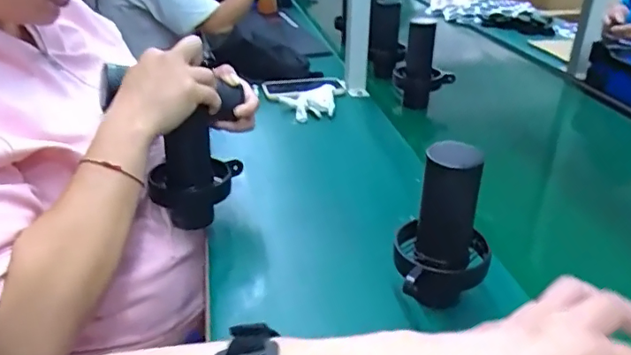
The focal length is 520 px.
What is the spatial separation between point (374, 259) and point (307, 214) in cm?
18.9

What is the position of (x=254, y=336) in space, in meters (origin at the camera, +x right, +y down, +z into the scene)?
(-0.032, 0.084, 0.274)

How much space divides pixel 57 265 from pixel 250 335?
0.912 ft

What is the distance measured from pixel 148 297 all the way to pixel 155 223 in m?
0.09

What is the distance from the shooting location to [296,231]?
3.727 feet

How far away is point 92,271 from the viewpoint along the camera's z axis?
491 mm

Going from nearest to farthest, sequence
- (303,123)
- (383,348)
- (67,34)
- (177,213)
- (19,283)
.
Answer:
(383,348) → (19,283) → (177,213) → (67,34) → (303,123)

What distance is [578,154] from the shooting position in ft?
4.13

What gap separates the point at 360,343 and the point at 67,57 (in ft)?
1.83

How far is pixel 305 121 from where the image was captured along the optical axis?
101.1 centimetres

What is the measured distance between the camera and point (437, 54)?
2043mm

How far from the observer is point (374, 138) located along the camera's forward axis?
3.646 feet

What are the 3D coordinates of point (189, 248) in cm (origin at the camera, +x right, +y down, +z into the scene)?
(-16.0, 9.0, 66.2)

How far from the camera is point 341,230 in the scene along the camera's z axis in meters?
1.16

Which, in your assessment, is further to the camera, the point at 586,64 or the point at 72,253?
the point at 586,64

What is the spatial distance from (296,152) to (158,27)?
77.5 cm

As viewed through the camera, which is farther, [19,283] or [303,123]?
[303,123]

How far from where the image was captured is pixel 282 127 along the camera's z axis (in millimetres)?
1029

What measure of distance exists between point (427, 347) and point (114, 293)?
1.379ft

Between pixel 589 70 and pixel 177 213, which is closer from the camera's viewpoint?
pixel 177 213

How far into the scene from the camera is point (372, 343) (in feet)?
0.87

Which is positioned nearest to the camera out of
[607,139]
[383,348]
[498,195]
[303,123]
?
[383,348]

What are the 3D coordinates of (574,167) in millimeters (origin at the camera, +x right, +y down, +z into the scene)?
(635, -25, 1275)
